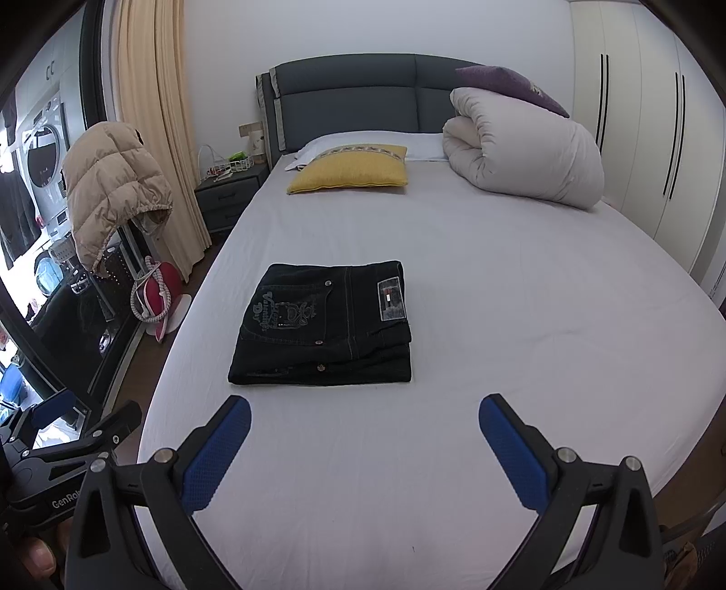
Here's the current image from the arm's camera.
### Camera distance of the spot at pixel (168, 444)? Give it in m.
0.285 m

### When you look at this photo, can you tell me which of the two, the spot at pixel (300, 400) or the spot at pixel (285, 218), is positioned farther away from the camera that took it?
the spot at pixel (285, 218)

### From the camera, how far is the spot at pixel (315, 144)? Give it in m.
1.323 m

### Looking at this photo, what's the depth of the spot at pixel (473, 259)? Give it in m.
0.563 m

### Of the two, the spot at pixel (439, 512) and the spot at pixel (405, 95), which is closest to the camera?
the spot at pixel (439, 512)

